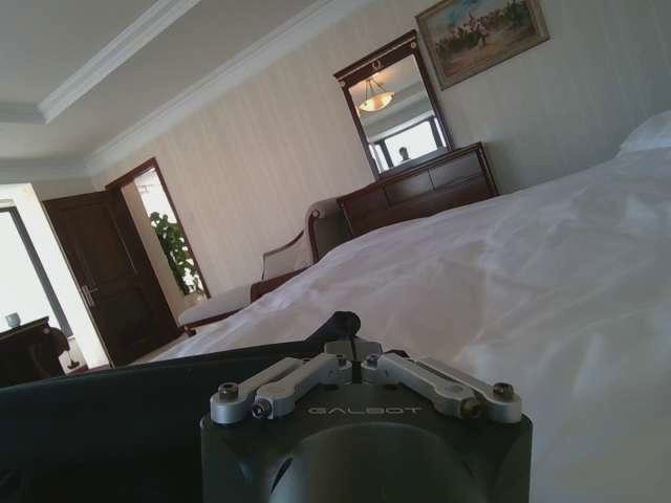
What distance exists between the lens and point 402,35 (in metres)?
3.277

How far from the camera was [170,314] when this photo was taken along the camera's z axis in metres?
5.186

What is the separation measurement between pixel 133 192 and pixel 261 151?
204.4 centimetres

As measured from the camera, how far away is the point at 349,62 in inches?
137.74

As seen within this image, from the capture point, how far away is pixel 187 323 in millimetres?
3914

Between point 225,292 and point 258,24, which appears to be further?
point 225,292

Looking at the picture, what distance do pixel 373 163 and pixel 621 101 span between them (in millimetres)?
1817

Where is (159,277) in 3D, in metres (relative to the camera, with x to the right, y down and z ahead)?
(-2.170, 0.289, 5.205)

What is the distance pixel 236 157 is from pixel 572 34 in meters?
3.012

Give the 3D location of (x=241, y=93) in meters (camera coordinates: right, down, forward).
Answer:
(-0.865, -1.565, 3.978)

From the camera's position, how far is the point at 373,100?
11.283ft

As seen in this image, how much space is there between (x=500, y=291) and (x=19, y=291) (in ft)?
18.253

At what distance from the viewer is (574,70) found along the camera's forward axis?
2872mm

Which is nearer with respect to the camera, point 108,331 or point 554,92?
point 554,92

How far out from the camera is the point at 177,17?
9.456 ft

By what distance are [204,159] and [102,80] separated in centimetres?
121.9

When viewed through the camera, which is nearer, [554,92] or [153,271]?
[554,92]

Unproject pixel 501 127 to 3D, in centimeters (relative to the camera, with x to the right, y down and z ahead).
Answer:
(131.4, -97.9, 313.8)

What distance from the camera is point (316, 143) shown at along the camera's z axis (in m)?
3.788

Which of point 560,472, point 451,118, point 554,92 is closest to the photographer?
point 560,472

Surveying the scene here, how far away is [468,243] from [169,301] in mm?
5091

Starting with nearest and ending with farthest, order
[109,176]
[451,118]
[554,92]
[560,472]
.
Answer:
1. [560,472]
2. [554,92]
3. [451,118]
4. [109,176]

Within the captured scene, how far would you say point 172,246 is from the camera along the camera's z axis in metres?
5.200
